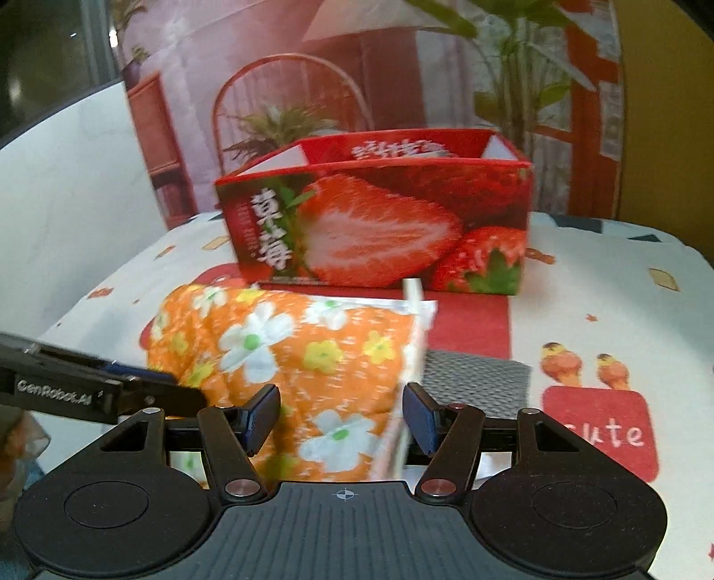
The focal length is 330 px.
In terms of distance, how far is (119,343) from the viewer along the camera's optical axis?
33.6 centimetres

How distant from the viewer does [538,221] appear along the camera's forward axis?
1.402 ft

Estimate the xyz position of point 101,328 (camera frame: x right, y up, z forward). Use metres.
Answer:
(-0.337, -0.025, 0.373)

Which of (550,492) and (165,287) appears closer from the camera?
(550,492)

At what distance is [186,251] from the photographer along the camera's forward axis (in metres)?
0.530

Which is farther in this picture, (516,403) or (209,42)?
(209,42)

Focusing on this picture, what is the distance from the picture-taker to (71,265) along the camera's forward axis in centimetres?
92.3

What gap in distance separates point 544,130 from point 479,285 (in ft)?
1.402

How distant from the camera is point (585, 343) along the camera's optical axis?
22.9 cm

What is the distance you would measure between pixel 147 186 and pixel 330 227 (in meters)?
1.091

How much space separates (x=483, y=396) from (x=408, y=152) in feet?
1.305

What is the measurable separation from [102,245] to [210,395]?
1219 millimetres

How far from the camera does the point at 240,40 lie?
1.793 feet

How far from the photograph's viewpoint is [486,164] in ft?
0.760

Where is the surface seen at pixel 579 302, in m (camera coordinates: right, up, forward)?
(0.233, 0.008, 0.271)

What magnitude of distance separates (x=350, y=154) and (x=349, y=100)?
0.215 meters

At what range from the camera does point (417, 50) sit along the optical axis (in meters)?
0.471

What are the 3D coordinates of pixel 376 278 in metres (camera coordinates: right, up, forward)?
(0.033, 0.032, 0.334)

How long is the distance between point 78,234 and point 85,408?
1.221 m

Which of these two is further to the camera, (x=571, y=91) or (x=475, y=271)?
(x=571, y=91)

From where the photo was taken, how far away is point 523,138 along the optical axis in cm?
49.9

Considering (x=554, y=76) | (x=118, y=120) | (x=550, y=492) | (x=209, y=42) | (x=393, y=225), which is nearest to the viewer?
(x=550, y=492)

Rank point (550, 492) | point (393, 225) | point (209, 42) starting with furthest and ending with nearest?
1. point (209, 42)
2. point (393, 225)
3. point (550, 492)
